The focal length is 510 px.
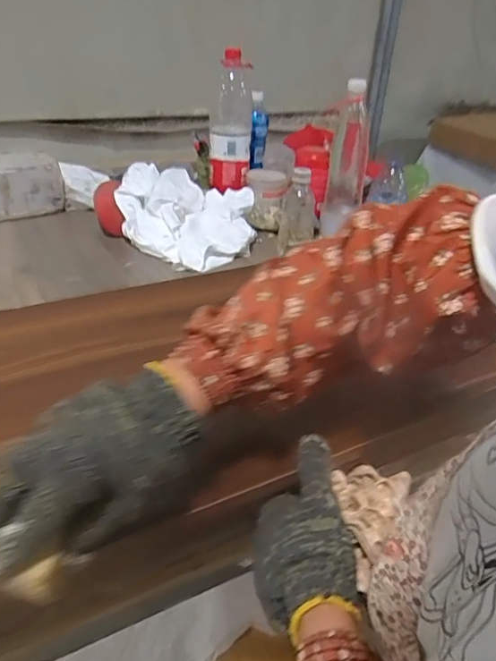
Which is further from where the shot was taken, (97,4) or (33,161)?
(97,4)

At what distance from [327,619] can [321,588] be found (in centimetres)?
2.0

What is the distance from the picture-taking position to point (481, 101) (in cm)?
184.3

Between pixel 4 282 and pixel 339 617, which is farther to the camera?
pixel 4 282

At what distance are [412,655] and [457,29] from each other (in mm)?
2316

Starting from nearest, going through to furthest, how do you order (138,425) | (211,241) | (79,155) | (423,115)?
(138,425) → (211,241) → (79,155) → (423,115)

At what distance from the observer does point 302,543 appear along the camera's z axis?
1.129 feet

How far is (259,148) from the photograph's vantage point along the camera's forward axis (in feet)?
3.944

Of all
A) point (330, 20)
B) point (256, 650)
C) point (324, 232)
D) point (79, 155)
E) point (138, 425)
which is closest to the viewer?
point (138, 425)

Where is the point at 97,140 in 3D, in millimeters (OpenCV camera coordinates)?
(-396, -498, 1332)

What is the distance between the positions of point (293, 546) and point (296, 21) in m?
1.649

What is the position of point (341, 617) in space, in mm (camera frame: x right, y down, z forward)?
(60, 184, 325)

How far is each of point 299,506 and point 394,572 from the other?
8.3cm

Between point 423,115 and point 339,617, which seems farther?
point 423,115

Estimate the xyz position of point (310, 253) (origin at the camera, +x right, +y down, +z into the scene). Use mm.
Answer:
(44, -55, 360)

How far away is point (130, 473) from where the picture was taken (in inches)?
11.46

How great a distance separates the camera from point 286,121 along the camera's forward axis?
153.1 cm

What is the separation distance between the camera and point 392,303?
342 mm

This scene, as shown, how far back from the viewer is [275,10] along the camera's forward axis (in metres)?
1.527

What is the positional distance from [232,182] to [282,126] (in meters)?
0.561

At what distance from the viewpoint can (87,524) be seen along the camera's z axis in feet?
0.963

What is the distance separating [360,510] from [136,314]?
32.4 cm

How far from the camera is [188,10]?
4.763ft
